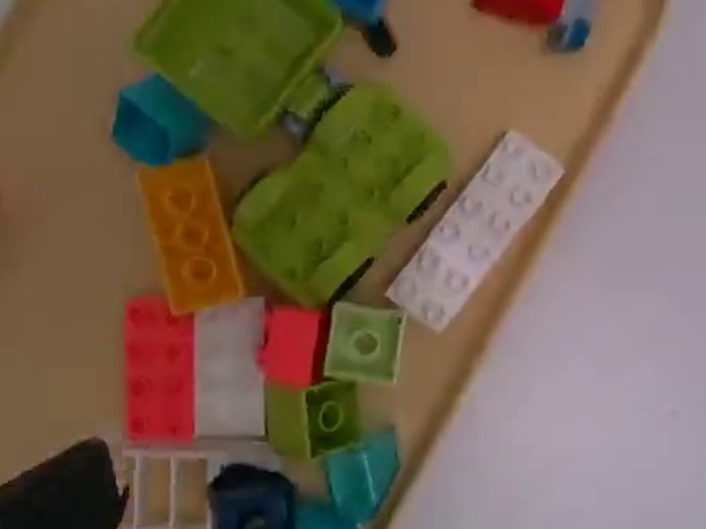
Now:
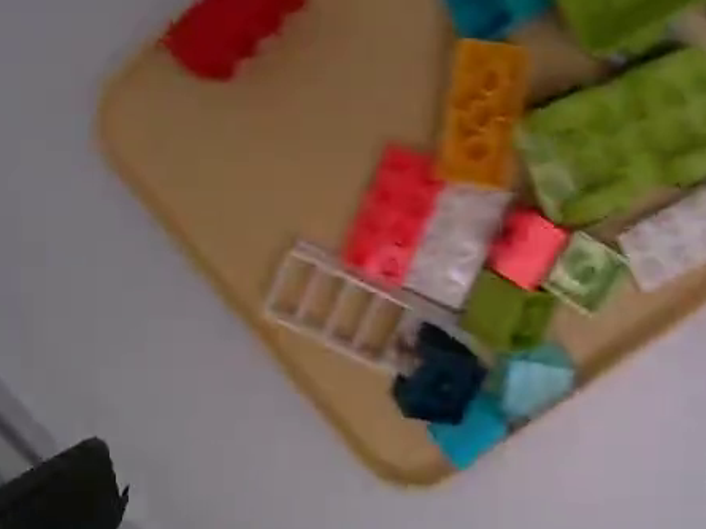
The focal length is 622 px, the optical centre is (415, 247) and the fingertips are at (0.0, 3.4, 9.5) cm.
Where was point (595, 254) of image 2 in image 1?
[367, 320]
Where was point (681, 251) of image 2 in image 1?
[453, 279]
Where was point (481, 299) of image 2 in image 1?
[273, 414]
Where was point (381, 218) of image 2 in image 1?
[144, 376]
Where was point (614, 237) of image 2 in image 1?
[382, 295]
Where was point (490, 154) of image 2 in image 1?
[214, 268]
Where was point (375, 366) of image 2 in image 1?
out of view
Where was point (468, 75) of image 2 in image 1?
[156, 203]
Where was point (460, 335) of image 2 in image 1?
[266, 462]
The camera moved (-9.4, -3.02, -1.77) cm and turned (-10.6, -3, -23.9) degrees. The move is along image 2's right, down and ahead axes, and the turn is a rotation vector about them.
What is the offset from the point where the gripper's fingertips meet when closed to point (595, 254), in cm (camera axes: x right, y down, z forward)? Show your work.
In image 1: (367, 320)
Lens distortion: small
Corrected for the turn = (367, 320) rotated by (10.6, 3, 23.9) degrees = (397, 189)
Disparity in x = 397 - 595 = -198 px
Pixels from centre = 397 - 415 = -18 px
Depth = (focal length · move right - pixels from centre · move ahead) / disparity = (622 · (-9.4) - (-18) · (-1.77)) / (-198) = (-5846.8 - 31.86) / (-198) = -5878.66 / (-198) = 29.7 cm
Right of the camera = (x - centre x) · depth / focal length = (595 - 415) · 29.7 / 622 = 8.6 cm
Down from the camera = (y - centre y) · depth / focal length = (254 - 247) · 29.7 / 622 = 0.3 cm
From the fingertips = (right, down, depth) - fingertips = (8.6, 0.3, 29.7) - (0.0, 3.4, 9.5) = (8.6, -3.1, 20.2) cm
Between the fingers? no
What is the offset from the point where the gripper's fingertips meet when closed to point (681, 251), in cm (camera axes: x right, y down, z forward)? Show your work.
In image 1: (453, 279)
Lens distortion: small
Corrected for the turn = (453, 279) rotated by (10.6, 3, 23.9) degrees = (493, 186)
Disparity in x = 493 - 681 = -188 px
Pixels from centre = 493 - 415 = 78 px
Depth = (focal length · move right - pixels from centre · move ahead) / disparity = (622 · (-9.4) - 78 · (-1.77)) / (-188) = (-5846.8 - (-138.06)) / (-188) = -5708.74 / (-188) = 30.4 cm
Right of the camera = (x - centre x) · depth / focal length = (681 - 415) · 30.4 / 622 = 13.0 cm
Down from the camera = (y - centre y) · depth / focal length = (251 - 247) · 30.4 / 622 = 0.2 cm
From the fingertips = (right, down, depth) - fingertips = (13.0, 0.2, 30.4) - (0.0, 3.4, 9.5) = (13.0, -3.2, 20.9) cm
Between the fingers? no
